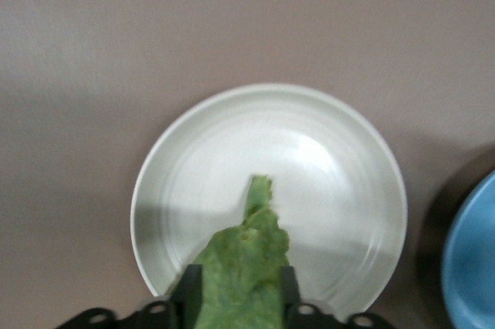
The gap between the jaw tips and the blue plate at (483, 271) is about 20.8 centimetres.
